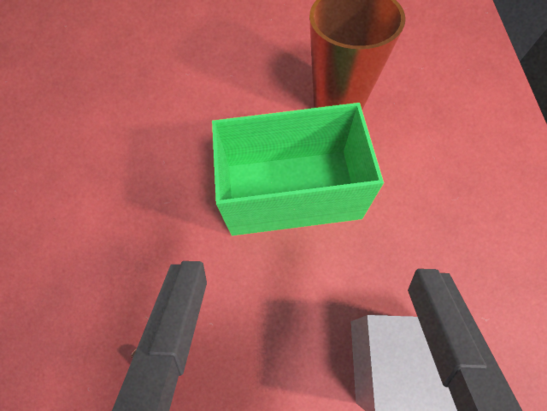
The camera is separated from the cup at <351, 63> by 21.5cm.
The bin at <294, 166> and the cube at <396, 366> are 16.3cm apart.
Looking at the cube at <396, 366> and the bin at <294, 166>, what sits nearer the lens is the cube.
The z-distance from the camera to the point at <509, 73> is 30.4cm.
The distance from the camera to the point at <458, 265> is 23.0cm.
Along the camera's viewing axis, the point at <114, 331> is 22.0cm out.
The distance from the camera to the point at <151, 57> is 33.1cm.
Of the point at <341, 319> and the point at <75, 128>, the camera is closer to the point at <341, 319>.
